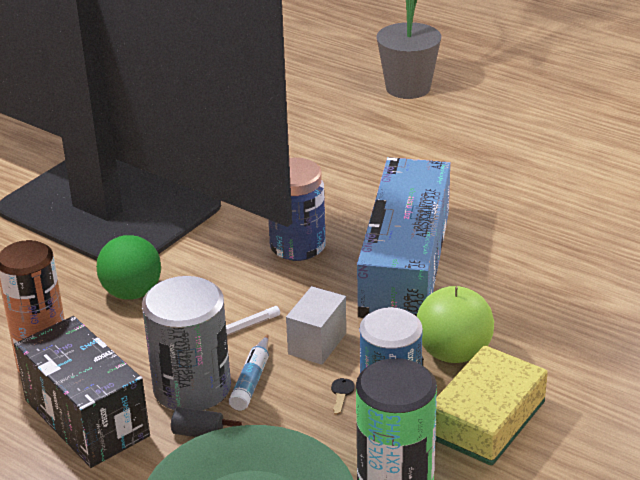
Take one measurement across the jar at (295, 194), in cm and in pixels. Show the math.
Physical span: about 10.9 cm
Endpoints: (294, 158), (297, 260)
Apparent span = sqrt((297 - 294)^2 + (260 - 158)^2) = 102 px
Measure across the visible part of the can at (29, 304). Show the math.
Physical span: about 5.1 cm
Endpoints: (5, 309), (60, 299)
Apparent span = sqrt((60 - 5)^2 + (309 - 299)^2) = 56 px
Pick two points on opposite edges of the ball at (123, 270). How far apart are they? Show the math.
Physical span: about 6.5 cm
Endpoints: (105, 289), (151, 244)
Apparent span = sqrt((151 - 105)^2 + (289 - 244)^2) = 64 px
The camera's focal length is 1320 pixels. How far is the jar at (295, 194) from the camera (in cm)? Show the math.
Distance from the camera = focal length * physical span / apparent span = 1320 * 10.9 / 102 = 141.1 cm
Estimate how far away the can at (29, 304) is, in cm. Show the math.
Distance from the camera = focal length * physical span / apparent span = 1320 * 5.1 / 56 = 120.2 cm
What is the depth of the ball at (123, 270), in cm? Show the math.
Distance from the camera = focal length * physical span / apparent span = 1320 * 6.5 / 64 = 134.1 cm
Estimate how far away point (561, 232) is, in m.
1.453
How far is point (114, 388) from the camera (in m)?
1.151
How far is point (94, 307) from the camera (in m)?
1.364
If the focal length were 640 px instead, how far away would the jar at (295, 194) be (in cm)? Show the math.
Distance from the camera = focal length * physical span / apparent span = 640 * 10.9 / 102 = 68.4 cm
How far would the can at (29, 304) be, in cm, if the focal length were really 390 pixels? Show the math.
Distance from the camera = focal length * physical span / apparent span = 390 * 5.1 / 56 = 35.5 cm
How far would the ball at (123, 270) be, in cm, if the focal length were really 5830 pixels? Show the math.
Distance from the camera = focal length * physical span / apparent span = 5830 * 6.5 / 64 = 592.1 cm
